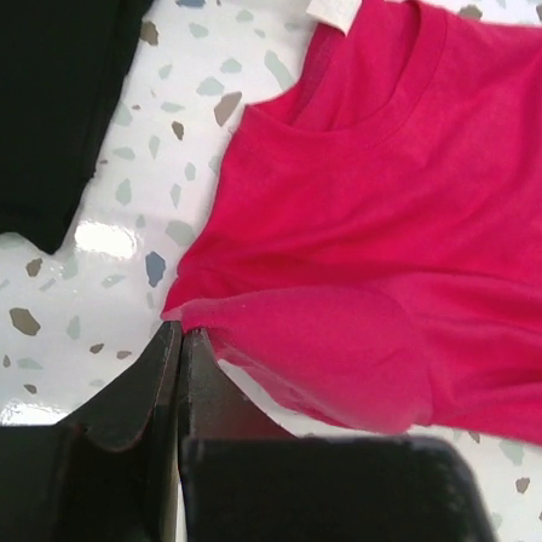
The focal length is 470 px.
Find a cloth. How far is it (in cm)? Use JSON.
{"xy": [386, 264], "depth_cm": 30.3}
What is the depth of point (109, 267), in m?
0.293
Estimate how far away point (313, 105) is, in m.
0.302
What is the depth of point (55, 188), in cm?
27.6
